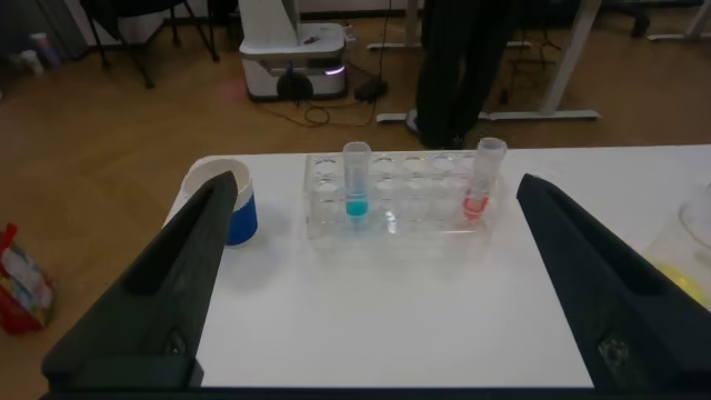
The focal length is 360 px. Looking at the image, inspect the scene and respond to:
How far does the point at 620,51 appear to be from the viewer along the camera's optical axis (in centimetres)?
249.1

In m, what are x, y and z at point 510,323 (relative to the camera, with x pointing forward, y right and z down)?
(0.372, 0.168, 0.130)

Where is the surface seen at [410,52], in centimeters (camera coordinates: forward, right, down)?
(253.6, 43.2, -103.5)

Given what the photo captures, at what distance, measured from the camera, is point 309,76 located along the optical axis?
1977 mm

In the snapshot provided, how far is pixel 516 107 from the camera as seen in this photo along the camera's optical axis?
6.592ft

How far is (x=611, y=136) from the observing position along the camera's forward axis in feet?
5.905

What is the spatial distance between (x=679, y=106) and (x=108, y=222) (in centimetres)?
293.2

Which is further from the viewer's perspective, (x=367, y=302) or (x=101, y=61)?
(x=101, y=61)

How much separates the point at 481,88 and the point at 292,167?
3.965ft

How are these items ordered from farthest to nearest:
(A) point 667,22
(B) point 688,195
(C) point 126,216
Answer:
(A) point 667,22 > (C) point 126,216 > (B) point 688,195

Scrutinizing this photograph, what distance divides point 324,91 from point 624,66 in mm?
1983

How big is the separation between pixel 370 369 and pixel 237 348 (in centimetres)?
13.5

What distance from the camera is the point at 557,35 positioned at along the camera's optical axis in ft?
8.945

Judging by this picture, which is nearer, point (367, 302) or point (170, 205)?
point (367, 302)

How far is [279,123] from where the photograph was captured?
1.920 metres

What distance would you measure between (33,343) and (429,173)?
1316mm

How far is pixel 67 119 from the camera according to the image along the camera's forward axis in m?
2.004

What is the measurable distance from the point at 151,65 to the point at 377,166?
255.8 cm

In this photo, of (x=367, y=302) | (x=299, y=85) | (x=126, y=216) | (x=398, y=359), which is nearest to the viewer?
(x=398, y=359)

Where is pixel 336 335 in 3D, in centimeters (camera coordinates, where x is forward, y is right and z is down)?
(36.7, -1.4, 14.0)

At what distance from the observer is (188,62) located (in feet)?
8.181

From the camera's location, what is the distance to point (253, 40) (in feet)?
6.309

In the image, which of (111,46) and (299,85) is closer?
(299,85)
